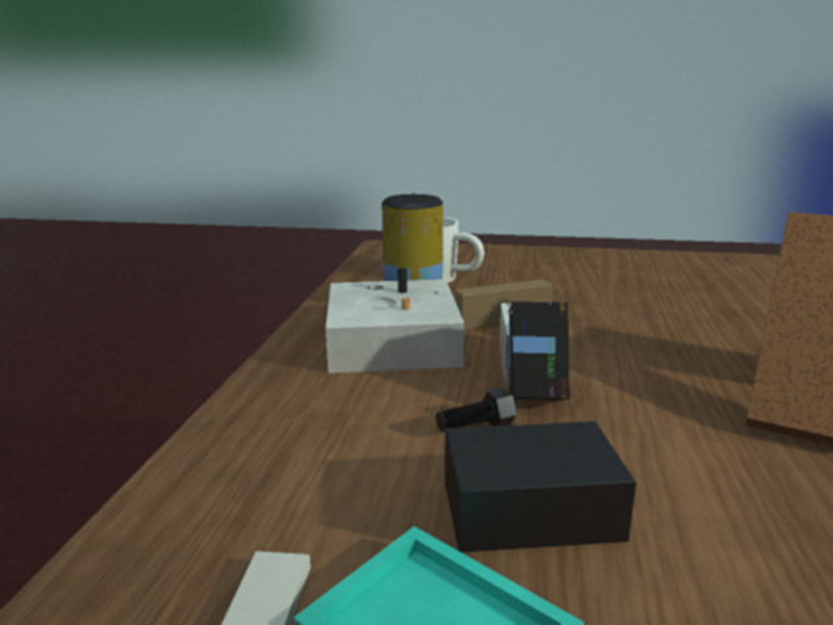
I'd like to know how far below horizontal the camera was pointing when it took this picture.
21°

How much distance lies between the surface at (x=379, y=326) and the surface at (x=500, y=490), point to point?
24.7 centimeters

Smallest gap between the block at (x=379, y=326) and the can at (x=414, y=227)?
0.7 centimeters

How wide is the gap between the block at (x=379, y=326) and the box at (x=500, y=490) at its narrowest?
17.4 centimeters

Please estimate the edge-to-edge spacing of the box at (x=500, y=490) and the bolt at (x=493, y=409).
5.1 centimeters

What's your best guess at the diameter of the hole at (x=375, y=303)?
3.9 centimeters

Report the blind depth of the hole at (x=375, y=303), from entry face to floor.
0.4 centimeters

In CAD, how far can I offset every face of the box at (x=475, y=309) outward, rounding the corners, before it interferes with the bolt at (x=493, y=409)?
17.0 centimeters

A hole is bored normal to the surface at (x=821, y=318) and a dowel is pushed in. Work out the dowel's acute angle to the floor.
44°

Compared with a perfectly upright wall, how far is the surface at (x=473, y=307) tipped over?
0°

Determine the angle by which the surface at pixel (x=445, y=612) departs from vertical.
90°

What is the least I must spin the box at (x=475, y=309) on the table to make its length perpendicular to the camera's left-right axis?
72°

